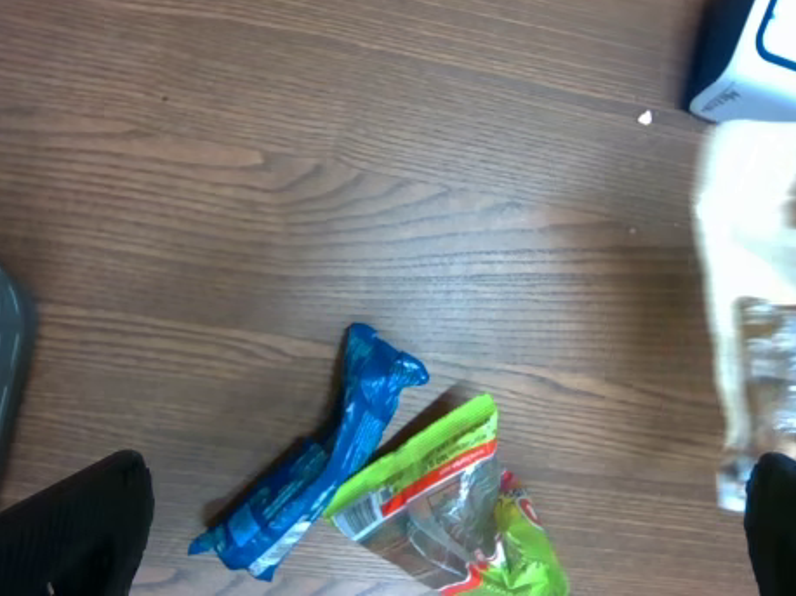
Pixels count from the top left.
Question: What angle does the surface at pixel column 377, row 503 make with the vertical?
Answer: roughly 44°

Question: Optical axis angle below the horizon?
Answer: roughly 84°

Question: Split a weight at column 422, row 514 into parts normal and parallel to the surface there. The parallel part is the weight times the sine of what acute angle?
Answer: roughly 26°

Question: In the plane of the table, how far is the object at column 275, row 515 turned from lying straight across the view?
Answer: roughly 54°

